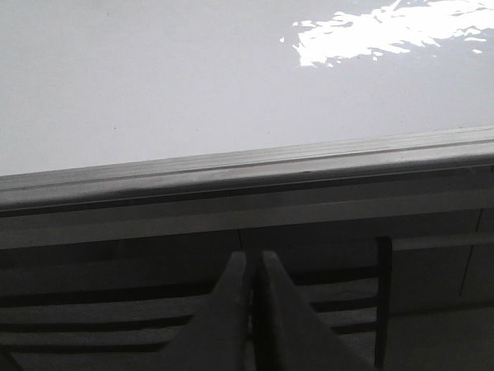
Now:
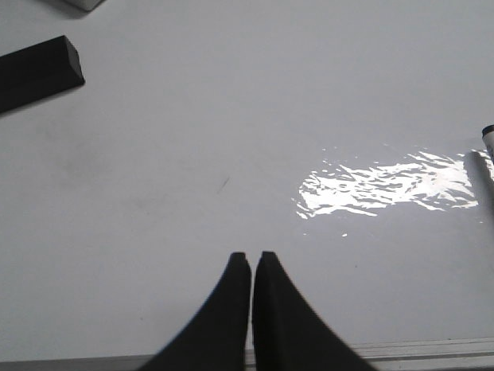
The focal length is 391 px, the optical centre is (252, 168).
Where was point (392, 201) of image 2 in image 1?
out of view
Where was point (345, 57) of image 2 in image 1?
out of view
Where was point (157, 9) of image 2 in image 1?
out of view
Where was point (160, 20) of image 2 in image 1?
out of view
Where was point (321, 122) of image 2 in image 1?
out of view
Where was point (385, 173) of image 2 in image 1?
out of view
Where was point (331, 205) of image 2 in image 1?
out of view
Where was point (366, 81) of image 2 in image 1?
out of view
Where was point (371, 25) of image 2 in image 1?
out of view
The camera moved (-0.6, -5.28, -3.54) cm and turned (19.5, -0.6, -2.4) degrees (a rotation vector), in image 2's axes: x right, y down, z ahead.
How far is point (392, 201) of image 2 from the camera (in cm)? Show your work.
Same point in image 1: out of view, so can't triangulate
Depth by eye ≈ 31.1 cm
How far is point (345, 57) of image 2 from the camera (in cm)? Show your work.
Same point in image 1: out of view, so can't triangulate
Depth by eye ≈ 39.0 cm
